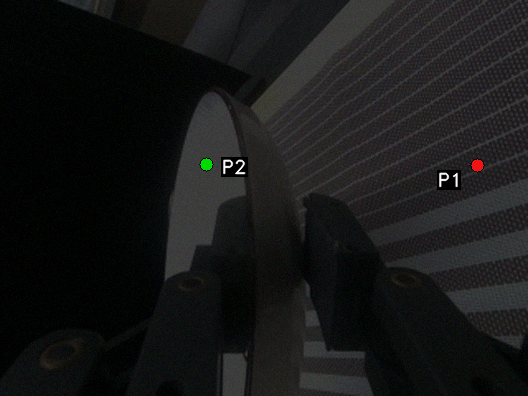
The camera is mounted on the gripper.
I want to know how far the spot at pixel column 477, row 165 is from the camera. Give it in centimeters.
19.3 cm.
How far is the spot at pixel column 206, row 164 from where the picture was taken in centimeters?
20.7 cm.
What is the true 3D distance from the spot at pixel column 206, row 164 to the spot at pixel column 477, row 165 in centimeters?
14.6 cm.
